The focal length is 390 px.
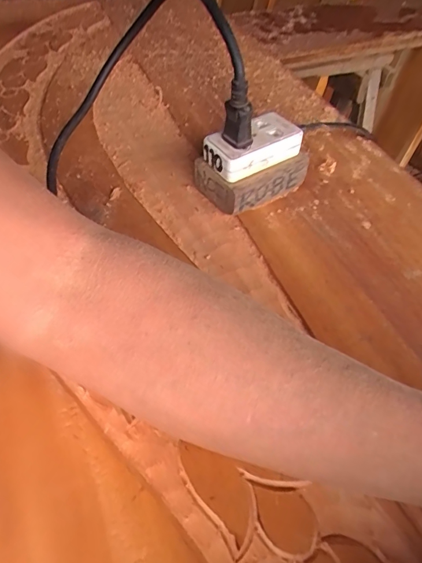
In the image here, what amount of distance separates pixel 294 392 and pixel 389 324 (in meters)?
0.131

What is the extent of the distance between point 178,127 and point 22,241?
0.287 metres

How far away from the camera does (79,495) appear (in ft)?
0.686

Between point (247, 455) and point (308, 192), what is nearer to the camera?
point (247, 455)

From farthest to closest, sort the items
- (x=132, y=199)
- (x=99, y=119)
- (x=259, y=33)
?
(x=259, y=33), (x=99, y=119), (x=132, y=199)

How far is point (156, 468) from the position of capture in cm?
22.0

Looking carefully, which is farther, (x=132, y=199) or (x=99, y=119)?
(x=99, y=119)

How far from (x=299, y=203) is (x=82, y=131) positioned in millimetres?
242

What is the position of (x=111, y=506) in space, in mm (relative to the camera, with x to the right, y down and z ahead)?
(-52, 118, 206)

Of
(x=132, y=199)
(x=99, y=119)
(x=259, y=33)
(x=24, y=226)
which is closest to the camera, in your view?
(x=24, y=226)

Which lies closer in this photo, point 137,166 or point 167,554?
point 167,554

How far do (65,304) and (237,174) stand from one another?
179 mm

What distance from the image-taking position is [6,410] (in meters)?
0.235

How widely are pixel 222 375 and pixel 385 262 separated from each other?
7.61 inches

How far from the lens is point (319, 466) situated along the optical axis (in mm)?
188

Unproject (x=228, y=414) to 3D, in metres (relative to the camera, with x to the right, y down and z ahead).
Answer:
(0.008, 0.065, 0.192)

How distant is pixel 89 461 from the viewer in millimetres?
219

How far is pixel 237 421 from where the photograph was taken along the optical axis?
7.56 inches

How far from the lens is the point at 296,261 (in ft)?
1.033

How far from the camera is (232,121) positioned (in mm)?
303

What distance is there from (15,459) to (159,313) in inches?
4.69

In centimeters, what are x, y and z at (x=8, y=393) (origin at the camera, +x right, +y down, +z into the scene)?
(-12.4, 6.9, 24.1)

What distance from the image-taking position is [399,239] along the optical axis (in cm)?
32.9
